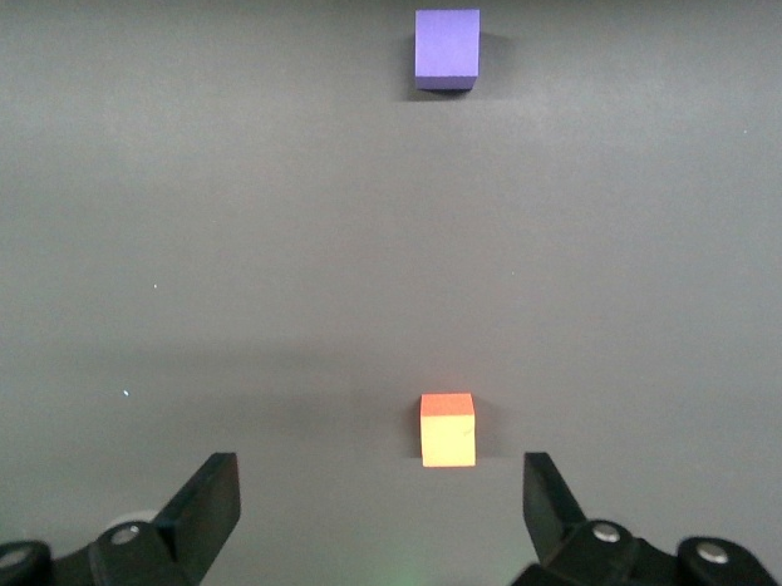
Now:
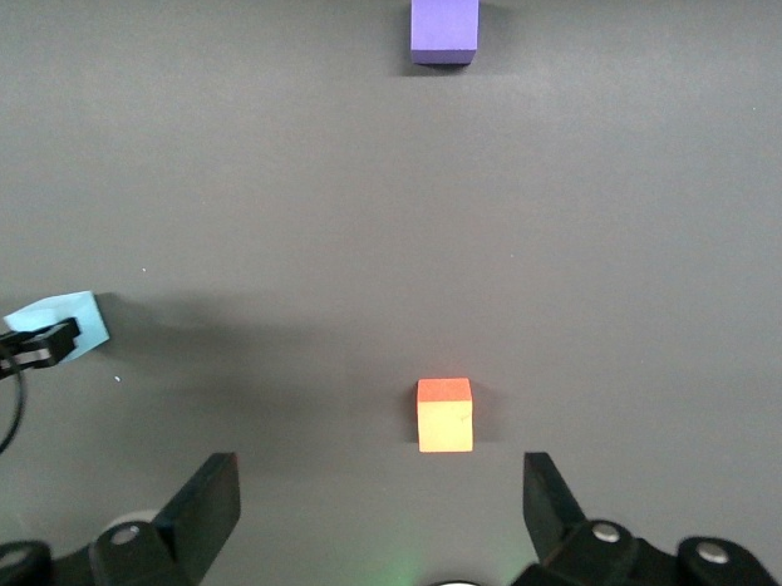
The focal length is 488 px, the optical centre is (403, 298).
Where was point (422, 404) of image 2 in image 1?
[425, 419]
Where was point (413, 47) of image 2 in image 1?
[417, 73]
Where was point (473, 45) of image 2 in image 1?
[474, 72]
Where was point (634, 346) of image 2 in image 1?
[634, 362]
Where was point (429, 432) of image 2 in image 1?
[432, 446]
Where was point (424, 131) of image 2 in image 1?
[428, 153]
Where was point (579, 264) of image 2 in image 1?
[578, 281]
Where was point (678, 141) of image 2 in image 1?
[673, 162]
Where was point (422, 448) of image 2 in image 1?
[425, 463]
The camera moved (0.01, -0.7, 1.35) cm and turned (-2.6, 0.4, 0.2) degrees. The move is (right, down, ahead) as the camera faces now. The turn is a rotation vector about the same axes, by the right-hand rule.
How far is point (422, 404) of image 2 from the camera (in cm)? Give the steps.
In image 1: (425, 419)
Lens distortion: small
Corrected for the turn = (425, 419) rotated by (2.6, -0.4, -0.2) degrees = (422, 396)
Shift in y = 396 - 404 = -8 px, too small to triangulate
Depth ~ 53.4 cm
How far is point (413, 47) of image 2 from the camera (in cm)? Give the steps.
In image 1: (417, 73)
Lens distortion: small
Corrected for the turn = (417, 73) rotated by (2.6, -0.4, -0.2) degrees = (413, 46)
Shift in y = 46 - 47 = -1 px, too small to triangulate
Depth ~ 44.8 cm
